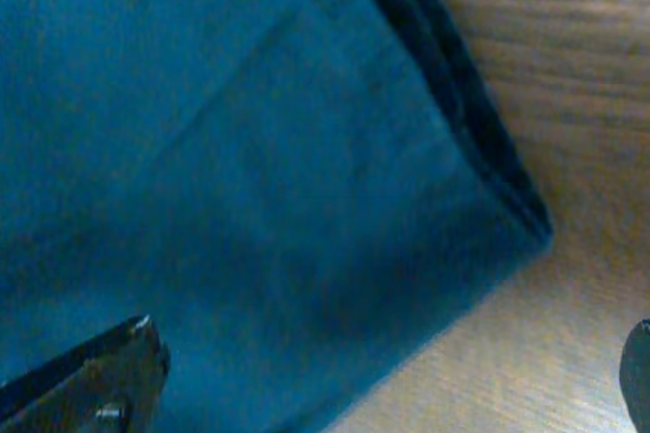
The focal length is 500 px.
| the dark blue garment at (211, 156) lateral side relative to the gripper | Left |
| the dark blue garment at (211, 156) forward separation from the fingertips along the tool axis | 2.6in |
